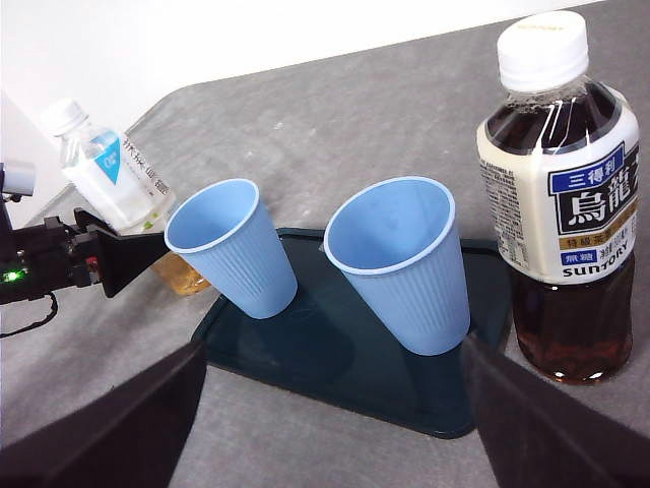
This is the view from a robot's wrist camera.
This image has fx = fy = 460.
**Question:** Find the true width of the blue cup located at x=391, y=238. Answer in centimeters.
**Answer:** Around 7.2 cm across.

